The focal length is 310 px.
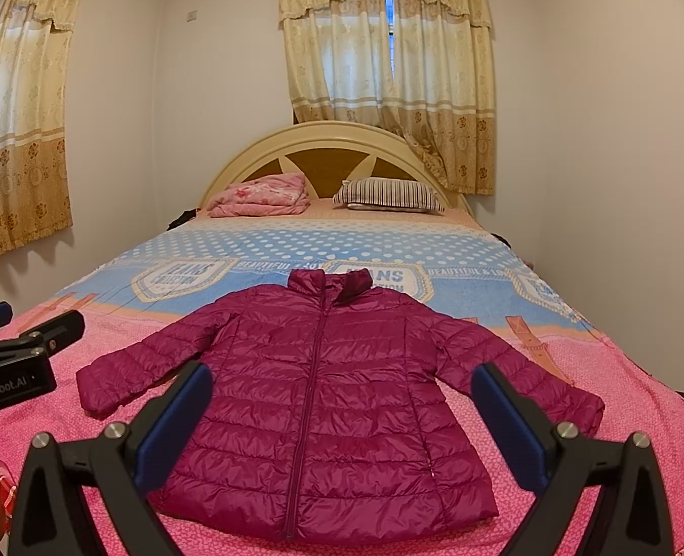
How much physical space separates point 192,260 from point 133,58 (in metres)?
1.98

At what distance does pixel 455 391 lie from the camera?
42.7 centimetres

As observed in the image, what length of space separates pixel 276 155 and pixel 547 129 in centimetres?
190.9

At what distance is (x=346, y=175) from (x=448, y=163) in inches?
26.70

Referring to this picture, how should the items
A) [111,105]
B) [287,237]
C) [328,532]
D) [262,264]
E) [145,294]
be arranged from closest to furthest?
[328,532] < [145,294] < [262,264] < [287,237] < [111,105]

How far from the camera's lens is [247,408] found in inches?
14.68

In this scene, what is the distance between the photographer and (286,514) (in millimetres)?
240

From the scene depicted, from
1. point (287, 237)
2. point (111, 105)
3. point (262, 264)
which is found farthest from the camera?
point (111, 105)

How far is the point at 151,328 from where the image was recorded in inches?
22.73

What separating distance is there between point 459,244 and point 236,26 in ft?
7.17

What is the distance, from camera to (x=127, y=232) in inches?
74.07

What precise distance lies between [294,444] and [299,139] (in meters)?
1.95

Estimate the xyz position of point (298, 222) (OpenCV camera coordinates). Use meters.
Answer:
(-0.209, -0.268, 1.465)

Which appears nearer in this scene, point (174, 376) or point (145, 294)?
point (174, 376)

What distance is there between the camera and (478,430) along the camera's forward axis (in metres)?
0.35

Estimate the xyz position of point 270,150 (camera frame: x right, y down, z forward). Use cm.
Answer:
(-48.4, -86.9, 194.6)

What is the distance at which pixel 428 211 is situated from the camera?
172.1 centimetres

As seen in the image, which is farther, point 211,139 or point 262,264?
point 211,139

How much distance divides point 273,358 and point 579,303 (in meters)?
1.78

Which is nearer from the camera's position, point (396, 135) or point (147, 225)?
point (396, 135)

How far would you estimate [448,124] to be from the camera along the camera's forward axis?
68.43 inches

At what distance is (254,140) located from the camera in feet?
6.46

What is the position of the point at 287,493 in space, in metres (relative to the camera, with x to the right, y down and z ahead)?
(-0.056, 0.224, 0.262)
